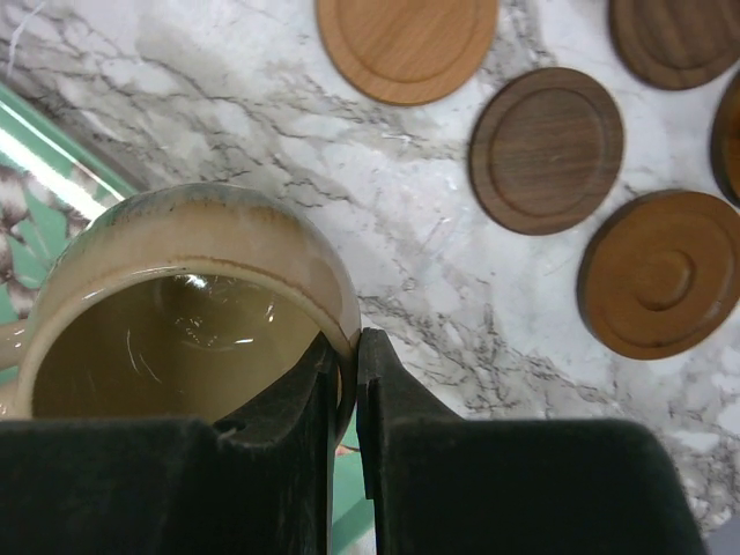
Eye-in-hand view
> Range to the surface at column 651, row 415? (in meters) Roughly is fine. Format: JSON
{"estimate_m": 0.32}
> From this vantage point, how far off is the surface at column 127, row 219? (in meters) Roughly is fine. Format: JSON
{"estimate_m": 0.12}
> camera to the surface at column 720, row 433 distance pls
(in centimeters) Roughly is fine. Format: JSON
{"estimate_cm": 34}
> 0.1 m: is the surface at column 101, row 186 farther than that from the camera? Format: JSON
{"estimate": true}
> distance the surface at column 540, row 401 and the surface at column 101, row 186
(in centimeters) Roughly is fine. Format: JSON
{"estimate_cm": 30}
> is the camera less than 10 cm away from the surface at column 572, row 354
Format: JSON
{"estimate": false}
